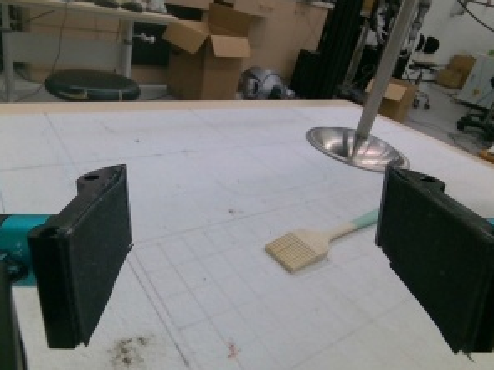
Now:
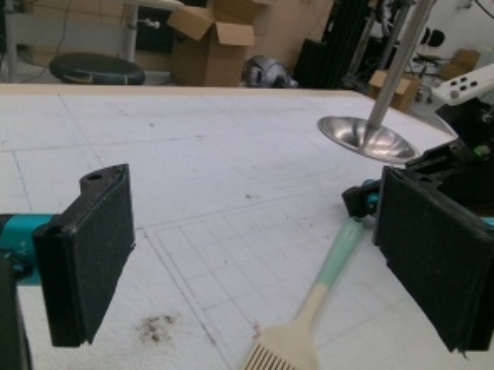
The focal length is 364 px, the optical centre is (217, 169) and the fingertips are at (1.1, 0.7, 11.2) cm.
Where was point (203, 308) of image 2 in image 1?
[178, 328]
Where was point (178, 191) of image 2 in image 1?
[160, 208]
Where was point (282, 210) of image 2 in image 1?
[265, 224]
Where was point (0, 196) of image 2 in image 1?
out of view
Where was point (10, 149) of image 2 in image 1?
out of view
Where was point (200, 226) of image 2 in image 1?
[180, 243]
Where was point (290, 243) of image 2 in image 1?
[272, 258]
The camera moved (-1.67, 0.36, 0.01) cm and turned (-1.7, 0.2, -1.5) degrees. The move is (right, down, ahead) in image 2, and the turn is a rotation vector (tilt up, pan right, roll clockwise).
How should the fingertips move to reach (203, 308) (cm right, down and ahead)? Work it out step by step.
In image 1: (178, 328)
Lens distortion: small
Without the rotation = (178, 328) rotated by (1.7, -0.2, 1.5) degrees = (173, 314)
Disparity in x = 173 - 203 = -30 px
Pixels from centre = 173 - 217 = -44 px
Depth = (focal length * move right - pixels from centre * move ahead) / disparity = (364 * (-1.67) - (-44) * 0.01) / (-30) = (-607.88 - (-0.44)) / (-30) = -607.44 / (-30) = 20.2 cm
Right of the camera = (x - centre x) * depth / focal length = (203 - 217) * 20.2 / 364 = -0.8 cm
Down from the camera = (y - centre y) * depth / focal length = (308 - 169) * 20.2 / 364 = 7.7 cm
From the fingertips = (right, down, depth) - fingertips = (-0.8, 7.7, 20.2) - (1.1, 0.7, 11.2) = (-1.9, 7.0, 9.0) cm
Between the fingers? no
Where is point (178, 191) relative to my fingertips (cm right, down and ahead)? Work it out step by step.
In image 1: (160, 208)
Lens distortion: small
Without the rotation = (160, 208) rotated by (1.7, -0.2, 1.5) degrees = (158, 196)
Disparity in x = 158 - 178 = -20 px
Pixels from centre = 158 - 217 = -59 px
Depth = (focal length * move right - pixels from centre * move ahead) / disparity = (364 * (-1.67) - (-59) * 0.01) / (-20) = (-607.88 - (-0.59)) / (-20) = -607.29 / (-20) = 30.4 cm
Right of the camera = (x - centre x) * depth / focal length = (178 - 217) * 30.4 / 364 = -3.3 cm
Down from the camera = (y - centre y) * depth / focal length = (191 - 169) * 30.4 / 364 = 1.8 cm
From the fingertips = (right, down, depth) - fingertips = (-3.3, 1.8, 30.4) - (1.1, 0.7, 11.2) = (-4.4, 1.1, 19.2) cm
Between the fingers? no
